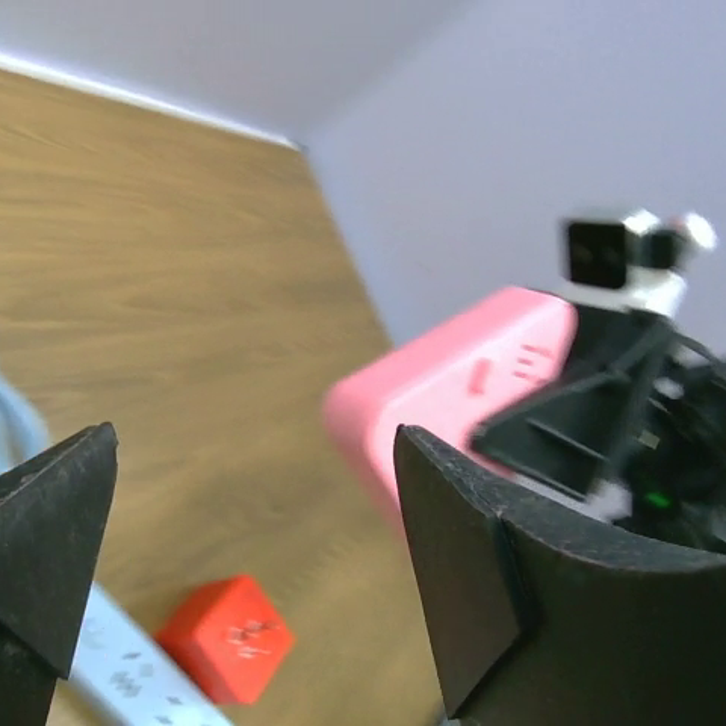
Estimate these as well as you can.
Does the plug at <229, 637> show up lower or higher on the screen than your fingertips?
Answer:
Lower.
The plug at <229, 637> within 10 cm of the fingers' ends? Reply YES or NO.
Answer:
NO.
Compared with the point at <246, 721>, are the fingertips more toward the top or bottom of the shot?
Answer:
Top.
